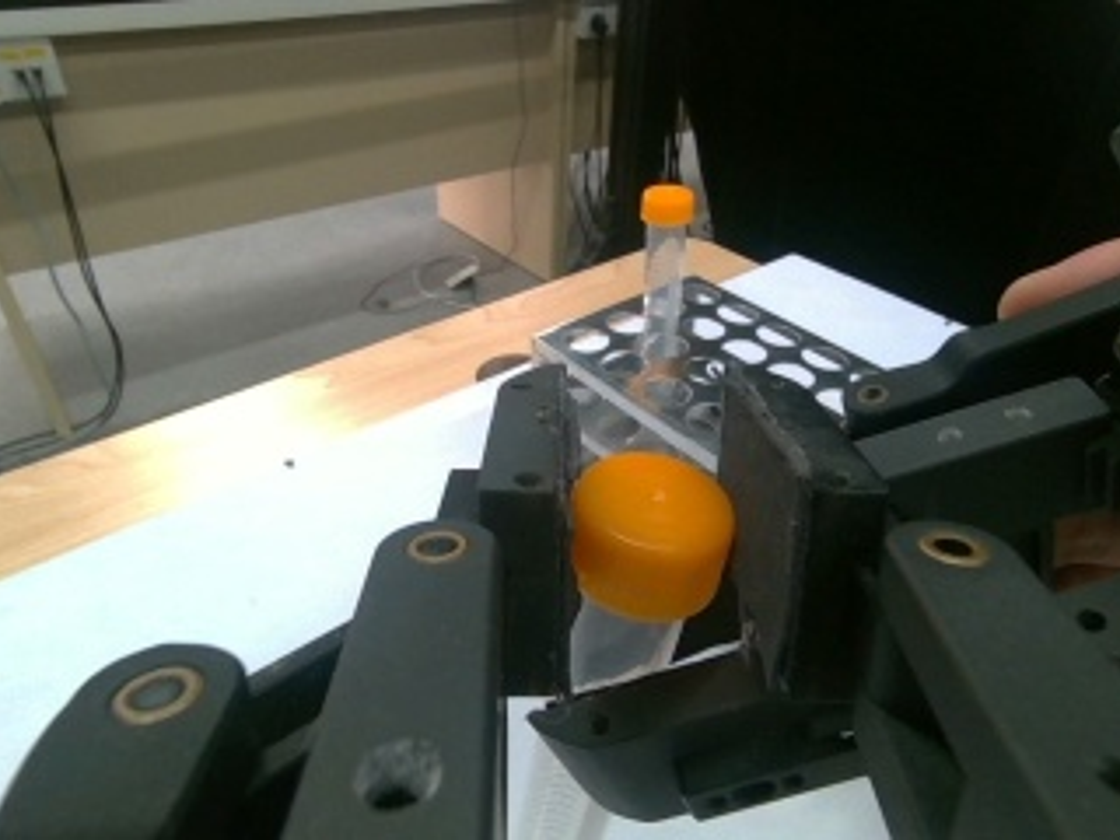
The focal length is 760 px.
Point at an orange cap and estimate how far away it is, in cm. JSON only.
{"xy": [652, 509], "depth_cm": 9.4}
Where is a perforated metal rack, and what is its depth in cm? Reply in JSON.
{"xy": [645, 411], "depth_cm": 28.0}
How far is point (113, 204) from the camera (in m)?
1.286
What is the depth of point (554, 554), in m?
0.078
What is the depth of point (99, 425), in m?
1.459
